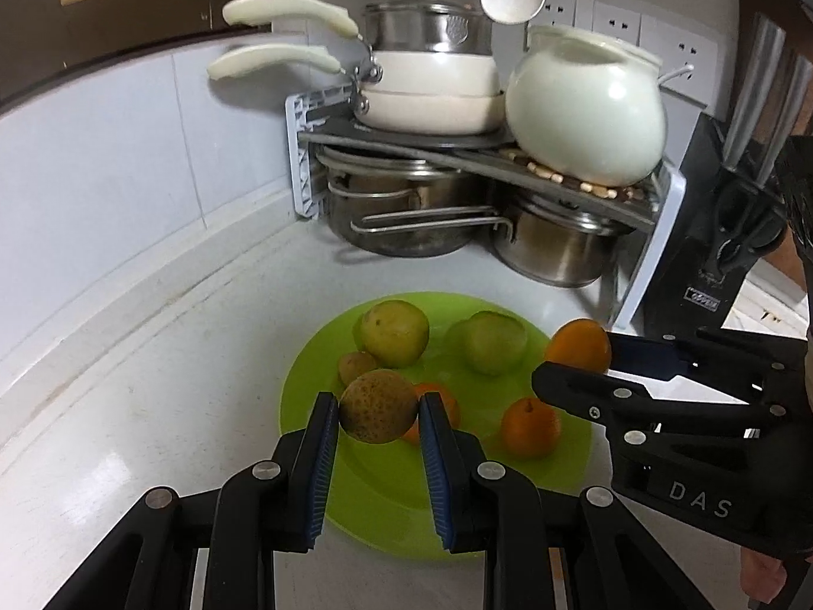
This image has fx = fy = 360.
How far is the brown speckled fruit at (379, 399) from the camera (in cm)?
12.0
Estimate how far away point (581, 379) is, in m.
0.124
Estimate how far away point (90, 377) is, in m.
0.263
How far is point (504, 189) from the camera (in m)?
0.358
